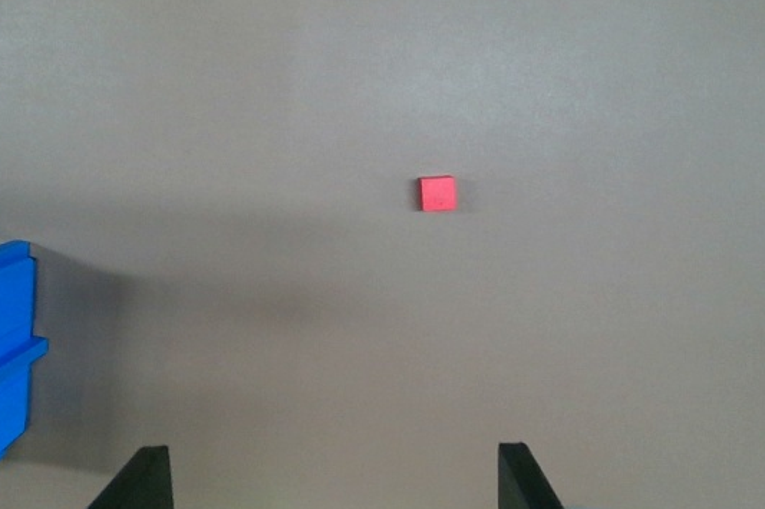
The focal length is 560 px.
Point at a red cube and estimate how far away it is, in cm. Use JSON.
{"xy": [438, 194], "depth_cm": 59.4}
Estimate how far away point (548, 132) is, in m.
0.608
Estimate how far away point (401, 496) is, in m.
0.703
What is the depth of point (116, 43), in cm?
59.8
